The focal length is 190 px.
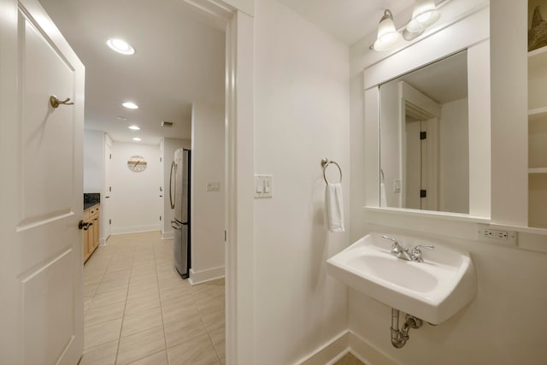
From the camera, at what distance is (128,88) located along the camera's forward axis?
7.23 feet

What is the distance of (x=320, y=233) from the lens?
1.39 meters

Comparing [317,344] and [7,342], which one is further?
[317,344]

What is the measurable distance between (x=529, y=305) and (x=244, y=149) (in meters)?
1.48

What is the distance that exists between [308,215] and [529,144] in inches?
42.2

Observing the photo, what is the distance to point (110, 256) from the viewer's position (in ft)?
11.1

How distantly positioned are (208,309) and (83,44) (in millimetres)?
2582

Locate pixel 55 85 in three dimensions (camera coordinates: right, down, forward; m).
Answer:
(-1.18, -0.52, 1.04)

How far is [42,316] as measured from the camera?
932 millimetres

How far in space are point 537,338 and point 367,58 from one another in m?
1.80

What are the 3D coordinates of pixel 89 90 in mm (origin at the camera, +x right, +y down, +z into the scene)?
(-2147, -1076, 2242)

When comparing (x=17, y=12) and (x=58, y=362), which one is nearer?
(x=17, y=12)

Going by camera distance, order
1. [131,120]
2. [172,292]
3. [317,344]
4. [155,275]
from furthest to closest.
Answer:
[131,120] > [155,275] > [172,292] > [317,344]

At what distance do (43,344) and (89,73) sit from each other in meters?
2.21

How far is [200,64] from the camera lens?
1.79 m

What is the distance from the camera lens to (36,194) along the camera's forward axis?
89 cm

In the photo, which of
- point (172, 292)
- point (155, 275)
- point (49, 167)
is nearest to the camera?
point (49, 167)

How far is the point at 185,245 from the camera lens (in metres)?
2.64

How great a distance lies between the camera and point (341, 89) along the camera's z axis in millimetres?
1537

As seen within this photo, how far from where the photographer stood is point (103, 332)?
1638mm

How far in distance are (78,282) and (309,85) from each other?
2.09 meters

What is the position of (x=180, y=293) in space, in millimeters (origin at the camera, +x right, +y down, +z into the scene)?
(-1095, 1312, 2271)
